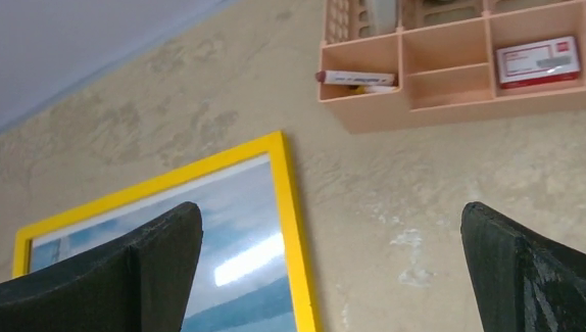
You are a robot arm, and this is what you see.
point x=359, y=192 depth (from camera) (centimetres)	48.3
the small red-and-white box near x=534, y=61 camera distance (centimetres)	39.8
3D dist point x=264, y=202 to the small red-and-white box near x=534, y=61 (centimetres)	32.5
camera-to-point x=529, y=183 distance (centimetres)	40.7
